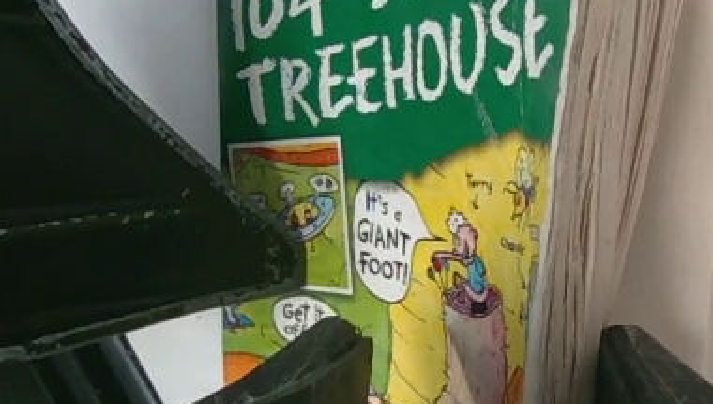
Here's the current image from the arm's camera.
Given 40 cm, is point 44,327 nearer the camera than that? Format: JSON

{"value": true}

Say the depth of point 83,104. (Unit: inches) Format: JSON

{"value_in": 6.8}

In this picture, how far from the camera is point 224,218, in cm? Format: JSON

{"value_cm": 19.5}

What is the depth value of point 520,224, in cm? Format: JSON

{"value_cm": 14.8}

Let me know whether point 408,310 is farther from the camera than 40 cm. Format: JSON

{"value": false}

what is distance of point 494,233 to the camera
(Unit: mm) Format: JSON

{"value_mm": 155}

